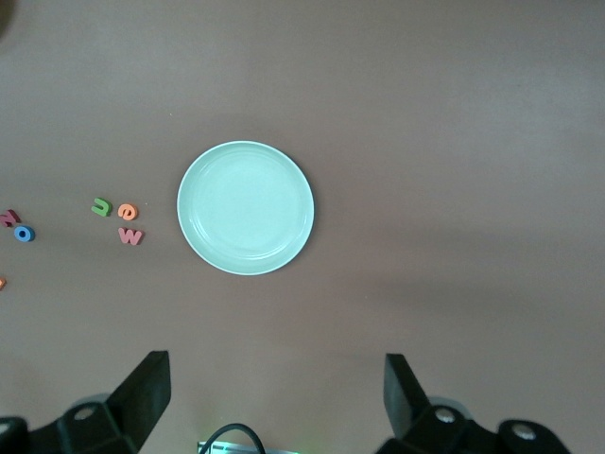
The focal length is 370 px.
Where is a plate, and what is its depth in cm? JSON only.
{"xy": [244, 202], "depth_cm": 54.9}
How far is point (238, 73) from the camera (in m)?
0.506
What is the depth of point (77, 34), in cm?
49.8
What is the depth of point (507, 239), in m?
0.559
